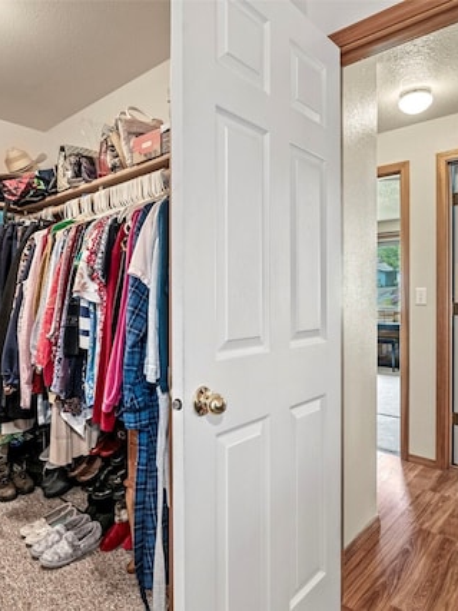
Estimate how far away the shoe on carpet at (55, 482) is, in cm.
249.0
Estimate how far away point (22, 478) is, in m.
2.533
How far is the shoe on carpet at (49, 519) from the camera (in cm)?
215.0
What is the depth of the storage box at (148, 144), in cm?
189.2
